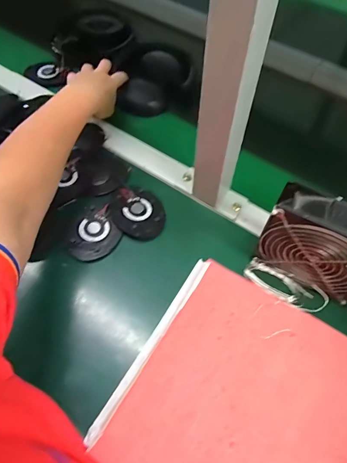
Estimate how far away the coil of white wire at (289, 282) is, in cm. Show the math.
Edge pixels: (245, 267), (326, 305)
Real span ≈ 10.7 cm
Span in the image = √((326 - 245)² + (305 - 267)²) = 89 px
Focal length ≈ 330 px
Distance = focal length · real span / span in the image = 330 · 10.7 / 89 = 39.7 cm
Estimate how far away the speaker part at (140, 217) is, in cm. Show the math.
Edge pixels: (108, 214), (165, 214)
Real span ≈ 7.6 cm
Span in the image = 165 - 108 = 57 px
Distance = focal length · real span / span in the image = 330 · 7.6 / 57 = 44.0 cm
